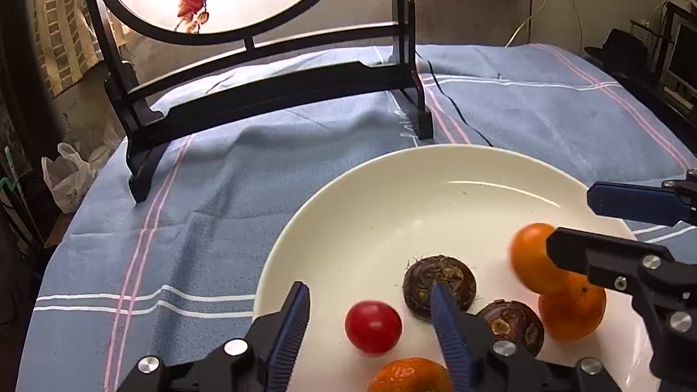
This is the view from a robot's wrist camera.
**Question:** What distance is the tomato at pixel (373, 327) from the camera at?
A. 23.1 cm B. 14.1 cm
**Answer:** B.

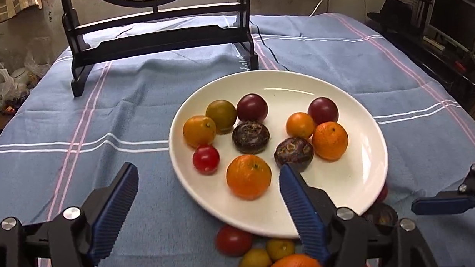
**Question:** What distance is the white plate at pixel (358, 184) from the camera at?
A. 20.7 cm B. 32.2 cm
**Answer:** A.

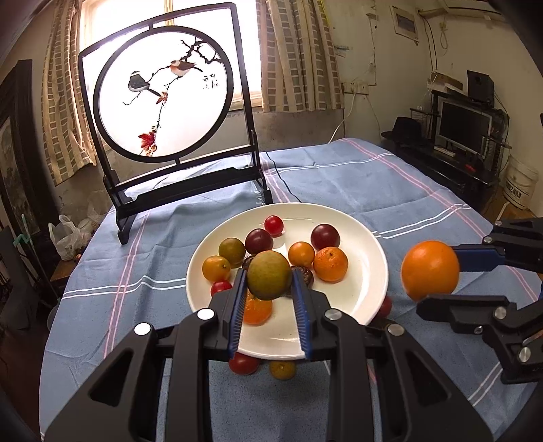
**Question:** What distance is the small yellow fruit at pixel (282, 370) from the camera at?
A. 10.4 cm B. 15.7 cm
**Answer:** B.

